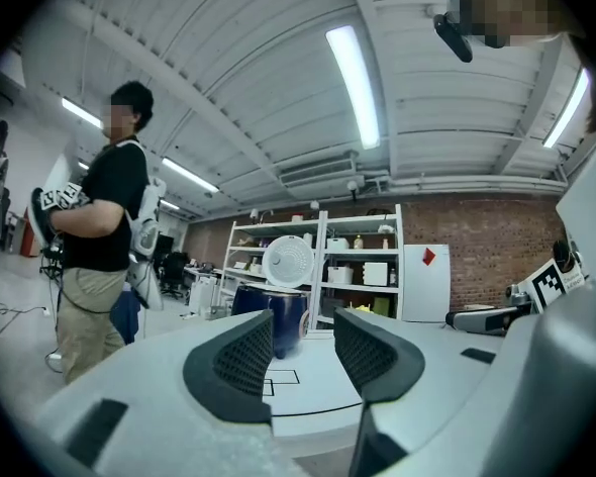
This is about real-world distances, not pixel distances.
distance from point (277, 180) to point (245, 165):
67 cm
cooker pixel:
(286, 316)
